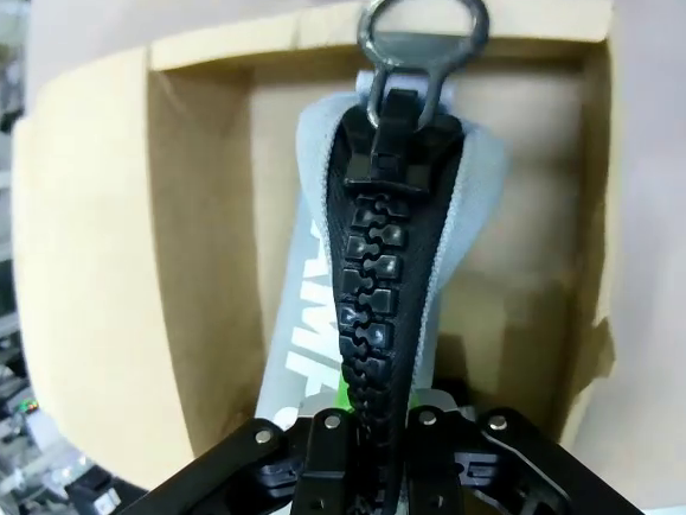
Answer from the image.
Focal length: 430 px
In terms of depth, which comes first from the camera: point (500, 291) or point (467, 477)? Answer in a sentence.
In the comparison between point (500, 291) and point (467, 477), the closer to the camera is point (467, 477).
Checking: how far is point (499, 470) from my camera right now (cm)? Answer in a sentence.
The depth of point (499, 470) is 9.5 cm.
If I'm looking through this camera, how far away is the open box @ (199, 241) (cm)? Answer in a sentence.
The picture puts the open box @ (199, 241) at a depth of 21.0 cm.
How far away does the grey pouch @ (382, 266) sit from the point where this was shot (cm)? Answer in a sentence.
From the lens, the grey pouch @ (382, 266) is about 10.3 cm away.
